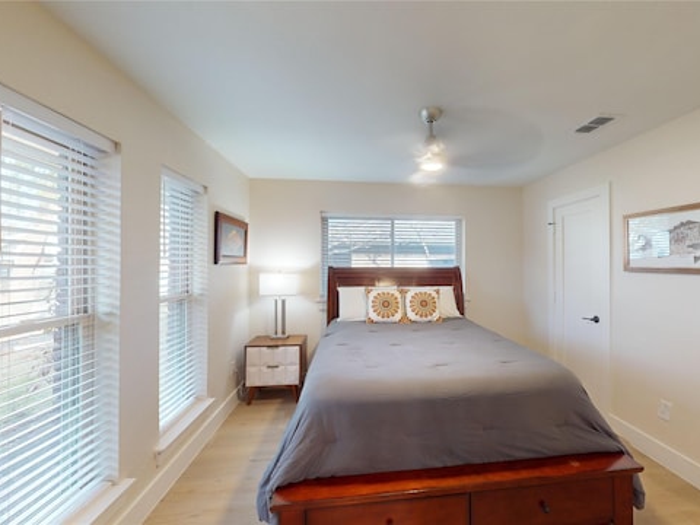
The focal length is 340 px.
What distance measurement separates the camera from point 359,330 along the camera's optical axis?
2.99 metres

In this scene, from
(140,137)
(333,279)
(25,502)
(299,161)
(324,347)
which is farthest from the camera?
(333,279)

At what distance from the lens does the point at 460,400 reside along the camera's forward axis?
1.60 m

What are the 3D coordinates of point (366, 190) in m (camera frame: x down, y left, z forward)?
(-0.85, -0.23, 4.04)

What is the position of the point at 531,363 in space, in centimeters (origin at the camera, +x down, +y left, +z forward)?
(57, -103, 182)

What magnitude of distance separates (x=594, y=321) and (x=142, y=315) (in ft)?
11.0

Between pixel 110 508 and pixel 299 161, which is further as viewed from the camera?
pixel 299 161

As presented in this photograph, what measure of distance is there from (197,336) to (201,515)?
49.9 inches

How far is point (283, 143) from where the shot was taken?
2.82 m

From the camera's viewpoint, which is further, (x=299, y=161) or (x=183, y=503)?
(x=299, y=161)

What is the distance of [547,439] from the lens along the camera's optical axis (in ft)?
5.11

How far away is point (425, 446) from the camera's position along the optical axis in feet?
5.11

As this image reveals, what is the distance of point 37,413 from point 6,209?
2.60ft

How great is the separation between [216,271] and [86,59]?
5.66 ft

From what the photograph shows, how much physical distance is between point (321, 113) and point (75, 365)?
1831mm

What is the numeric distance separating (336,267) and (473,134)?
6.94ft

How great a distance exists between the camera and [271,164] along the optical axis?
135 inches

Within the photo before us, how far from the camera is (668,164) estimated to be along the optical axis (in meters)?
2.08

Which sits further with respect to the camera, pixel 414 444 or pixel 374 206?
pixel 374 206

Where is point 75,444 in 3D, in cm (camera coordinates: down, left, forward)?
(82, 122, 171)

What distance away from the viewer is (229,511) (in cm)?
199

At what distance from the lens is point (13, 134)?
4.62ft

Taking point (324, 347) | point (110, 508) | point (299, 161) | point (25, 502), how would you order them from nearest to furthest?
1. point (25, 502)
2. point (110, 508)
3. point (324, 347)
4. point (299, 161)
